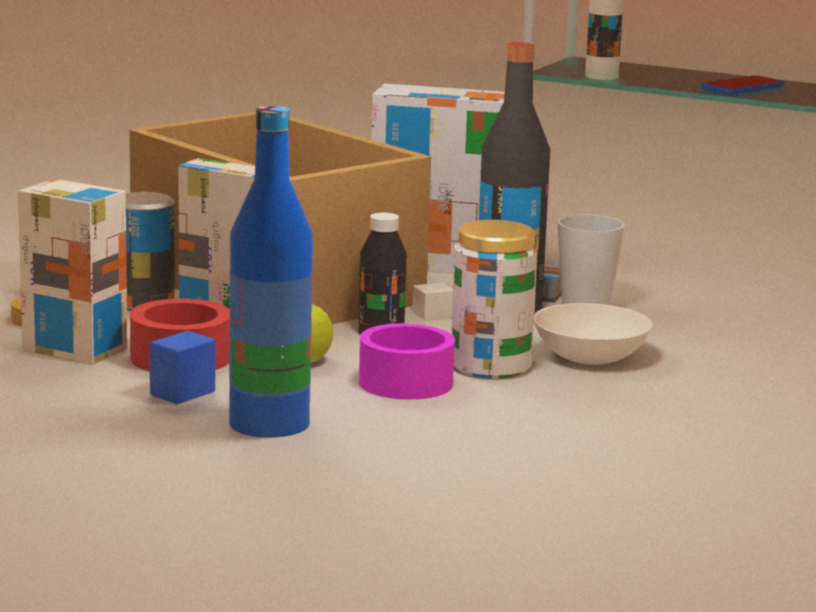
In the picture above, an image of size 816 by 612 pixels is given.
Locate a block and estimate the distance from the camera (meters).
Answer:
(433, 301), 2.185 meters

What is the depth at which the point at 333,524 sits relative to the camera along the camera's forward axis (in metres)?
1.647

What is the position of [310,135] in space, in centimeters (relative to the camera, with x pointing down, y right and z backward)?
(-20.1, -11.5, -233.8)

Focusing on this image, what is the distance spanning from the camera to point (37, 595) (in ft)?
4.932

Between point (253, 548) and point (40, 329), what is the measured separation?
0.532 metres

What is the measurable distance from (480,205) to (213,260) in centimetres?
30.7

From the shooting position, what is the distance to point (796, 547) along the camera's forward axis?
1.631 metres

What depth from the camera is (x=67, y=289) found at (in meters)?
2.002

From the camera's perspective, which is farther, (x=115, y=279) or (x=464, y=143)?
(x=464, y=143)

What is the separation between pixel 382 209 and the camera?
7.122 ft

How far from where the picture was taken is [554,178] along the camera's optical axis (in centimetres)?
284.4

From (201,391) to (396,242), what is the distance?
294 millimetres

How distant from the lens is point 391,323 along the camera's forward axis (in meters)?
2.113

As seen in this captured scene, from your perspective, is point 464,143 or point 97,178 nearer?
point 464,143

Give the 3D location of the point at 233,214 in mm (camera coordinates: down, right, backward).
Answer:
(-96, -182, -2073)

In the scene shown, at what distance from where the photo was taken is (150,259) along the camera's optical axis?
2.166 metres

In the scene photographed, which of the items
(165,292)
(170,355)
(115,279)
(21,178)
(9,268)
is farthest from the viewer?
(21,178)

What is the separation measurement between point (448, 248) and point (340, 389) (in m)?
0.435
